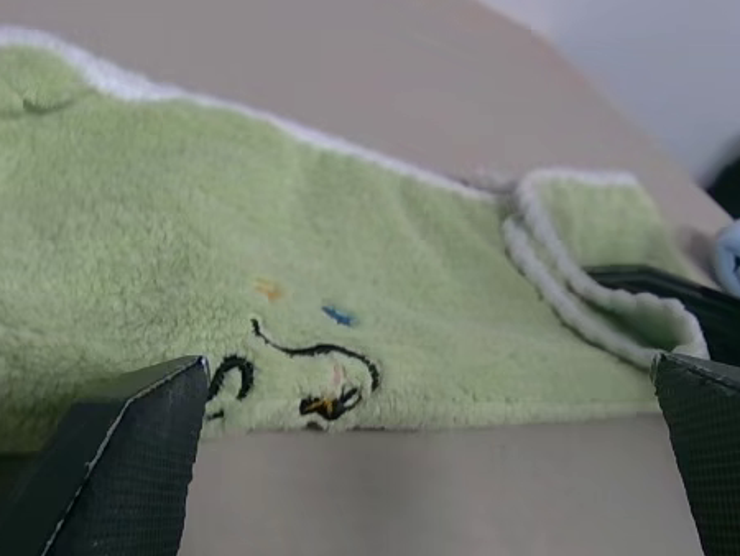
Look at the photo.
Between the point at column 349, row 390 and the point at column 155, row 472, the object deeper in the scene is the point at column 349, row 390.
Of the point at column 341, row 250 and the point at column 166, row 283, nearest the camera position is the point at column 166, row 283.
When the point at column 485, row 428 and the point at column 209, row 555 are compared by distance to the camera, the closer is the point at column 209, row 555.
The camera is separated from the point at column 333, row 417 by 0.144 m.
